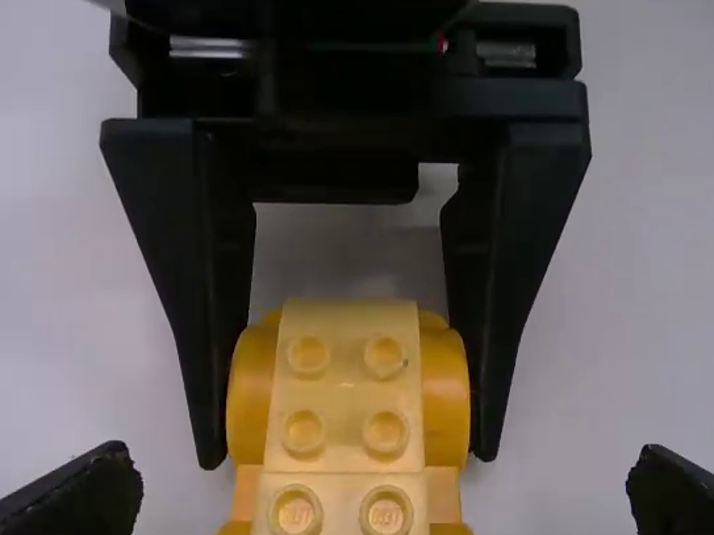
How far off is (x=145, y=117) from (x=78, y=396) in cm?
9.6

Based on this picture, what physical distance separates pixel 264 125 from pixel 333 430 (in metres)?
0.063

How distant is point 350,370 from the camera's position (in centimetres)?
10.9

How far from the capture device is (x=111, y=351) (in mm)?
164

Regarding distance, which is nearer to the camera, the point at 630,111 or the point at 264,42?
the point at 264,42

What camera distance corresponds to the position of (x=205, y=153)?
4.07 inches

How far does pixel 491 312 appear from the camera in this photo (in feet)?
0.365

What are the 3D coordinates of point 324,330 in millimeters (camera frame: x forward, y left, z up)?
(115, 7, -14)

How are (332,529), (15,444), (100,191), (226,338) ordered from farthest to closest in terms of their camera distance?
(100,191) → (15,444) → (226,338) → (332,529)

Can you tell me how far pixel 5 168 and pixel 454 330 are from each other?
19.3cm

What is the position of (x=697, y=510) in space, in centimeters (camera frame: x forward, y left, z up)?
(7.2, -5.0, -3.6)

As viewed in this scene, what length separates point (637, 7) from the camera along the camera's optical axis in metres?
0.249

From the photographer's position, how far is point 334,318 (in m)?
0.117

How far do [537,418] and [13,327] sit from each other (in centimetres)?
16.8

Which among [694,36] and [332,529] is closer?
[332,529]

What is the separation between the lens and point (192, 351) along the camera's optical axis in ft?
0.372

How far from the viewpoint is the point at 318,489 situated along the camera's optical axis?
3.71 inches

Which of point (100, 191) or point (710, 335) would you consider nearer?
point (710, 335)

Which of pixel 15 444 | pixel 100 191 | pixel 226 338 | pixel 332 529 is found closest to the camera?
pixel 332 529

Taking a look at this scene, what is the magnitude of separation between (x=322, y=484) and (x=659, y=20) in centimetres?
26.5

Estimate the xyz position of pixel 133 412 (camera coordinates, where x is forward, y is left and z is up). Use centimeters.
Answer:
(15.3, 6.6, -4.3)

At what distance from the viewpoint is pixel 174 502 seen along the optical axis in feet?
0.453

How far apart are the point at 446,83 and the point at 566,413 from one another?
10.0 cm
